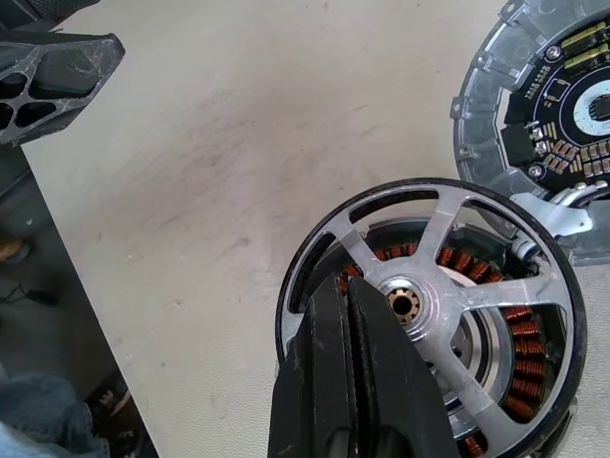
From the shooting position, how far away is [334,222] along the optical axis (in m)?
0.106

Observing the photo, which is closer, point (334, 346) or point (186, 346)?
point (334, 346)

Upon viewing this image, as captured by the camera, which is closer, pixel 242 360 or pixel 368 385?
pixel 368 385

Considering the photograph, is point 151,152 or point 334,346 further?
point 151,152

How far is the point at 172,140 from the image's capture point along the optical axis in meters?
0.263

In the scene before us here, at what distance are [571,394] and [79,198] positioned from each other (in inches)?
11.29

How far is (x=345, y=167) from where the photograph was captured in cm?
19.5

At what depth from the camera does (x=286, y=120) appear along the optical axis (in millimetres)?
233

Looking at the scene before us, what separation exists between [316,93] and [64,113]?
15.2 cm

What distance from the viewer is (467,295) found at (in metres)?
0.098

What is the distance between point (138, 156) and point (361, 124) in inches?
6.19

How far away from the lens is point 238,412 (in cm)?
14.4

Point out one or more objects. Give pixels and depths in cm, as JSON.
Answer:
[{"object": "spoked rotor", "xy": [485, 291], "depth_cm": 9.7}]

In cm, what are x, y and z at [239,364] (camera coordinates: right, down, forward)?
(-2.6, 5.4, 15.5)

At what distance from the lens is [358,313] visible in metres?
0.082

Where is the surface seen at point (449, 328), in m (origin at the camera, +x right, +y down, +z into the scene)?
(0.035, 0.024, 0.096)

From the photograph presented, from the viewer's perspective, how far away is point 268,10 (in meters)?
0.324

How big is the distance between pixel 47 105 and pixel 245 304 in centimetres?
10.2
